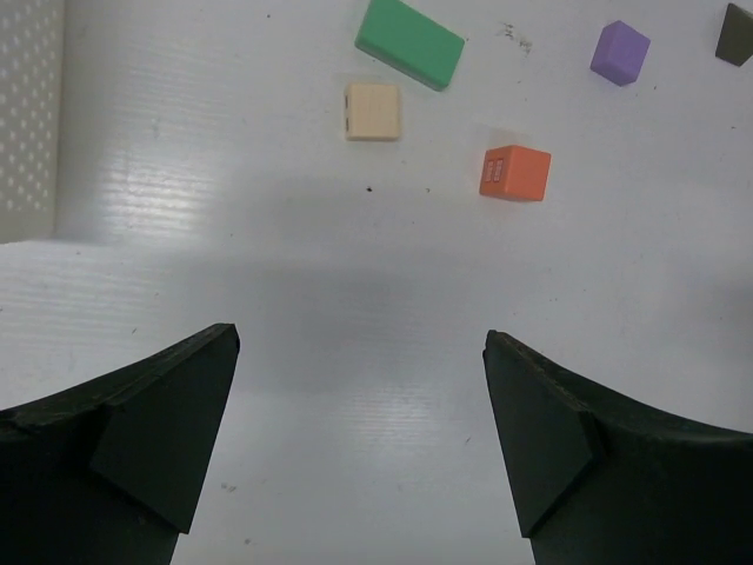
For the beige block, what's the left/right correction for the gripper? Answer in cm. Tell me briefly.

Maybe 0.2 cm right.

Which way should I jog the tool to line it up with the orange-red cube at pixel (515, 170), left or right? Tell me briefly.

Right, judging by the image.

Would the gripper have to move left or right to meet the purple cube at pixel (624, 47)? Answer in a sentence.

The answer is right.

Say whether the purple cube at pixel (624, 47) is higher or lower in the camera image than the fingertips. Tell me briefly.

The purple cube at pixel (624, 47) is higher in the camera image.

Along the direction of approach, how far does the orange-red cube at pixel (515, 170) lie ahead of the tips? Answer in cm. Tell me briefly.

About 14.9 cm.

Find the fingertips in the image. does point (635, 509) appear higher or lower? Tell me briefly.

In the image, point (635, 509) appears lower than the fingertips.

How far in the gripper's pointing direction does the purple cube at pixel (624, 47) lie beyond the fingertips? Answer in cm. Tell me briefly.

Roughly 23.6 cm.

